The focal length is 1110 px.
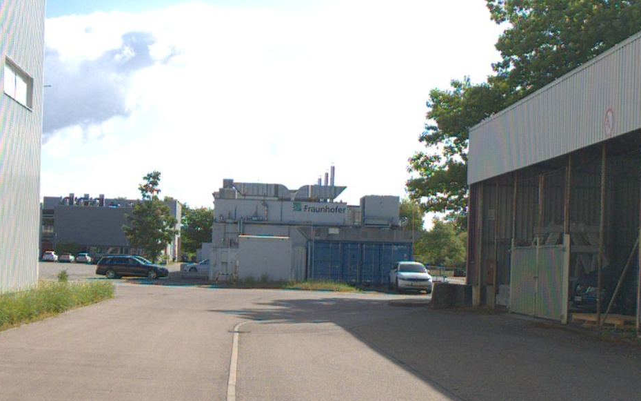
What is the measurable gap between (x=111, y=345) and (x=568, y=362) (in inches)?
293

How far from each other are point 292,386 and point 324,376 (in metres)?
1.23

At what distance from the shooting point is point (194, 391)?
12.6 m

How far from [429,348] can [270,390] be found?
6913mm

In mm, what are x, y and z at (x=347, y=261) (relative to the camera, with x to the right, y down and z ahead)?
(1549, 3417, 65745)

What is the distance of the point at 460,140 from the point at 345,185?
27137mm

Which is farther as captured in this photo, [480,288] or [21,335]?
[480,288]

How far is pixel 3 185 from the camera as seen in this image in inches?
1217

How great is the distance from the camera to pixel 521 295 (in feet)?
103

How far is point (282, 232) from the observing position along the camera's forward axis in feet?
234

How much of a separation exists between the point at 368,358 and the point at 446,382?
3.56m

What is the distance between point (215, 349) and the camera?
19.1m

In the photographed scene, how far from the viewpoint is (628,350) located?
1914 cm

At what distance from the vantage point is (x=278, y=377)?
14595 mm

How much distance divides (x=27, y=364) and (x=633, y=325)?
1413 centimetres

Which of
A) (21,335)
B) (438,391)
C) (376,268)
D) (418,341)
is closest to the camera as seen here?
(438,391)

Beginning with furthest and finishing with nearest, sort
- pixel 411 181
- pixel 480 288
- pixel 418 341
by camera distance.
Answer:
pixel 411 181, pixel 480 288, pixel 418 341

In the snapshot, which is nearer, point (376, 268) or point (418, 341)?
point (418, 341)

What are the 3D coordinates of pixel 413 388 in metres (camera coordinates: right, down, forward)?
(1.10, 2.13, 13.24)

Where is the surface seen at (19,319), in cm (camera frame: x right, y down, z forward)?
(-583, 219, 2117)

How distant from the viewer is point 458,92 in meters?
49.0

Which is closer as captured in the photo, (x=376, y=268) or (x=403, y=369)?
(x=403, y=369)

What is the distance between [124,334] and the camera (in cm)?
2141
